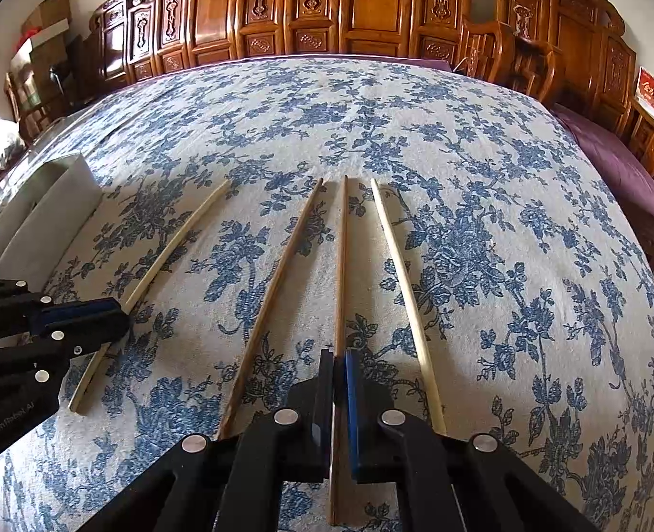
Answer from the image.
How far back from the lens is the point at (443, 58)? 32.8 in
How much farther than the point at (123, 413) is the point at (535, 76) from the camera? 14.5 in
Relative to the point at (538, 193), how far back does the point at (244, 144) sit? 1.8 in
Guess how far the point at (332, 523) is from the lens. 3.3 in
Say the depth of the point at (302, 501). 3.5 in
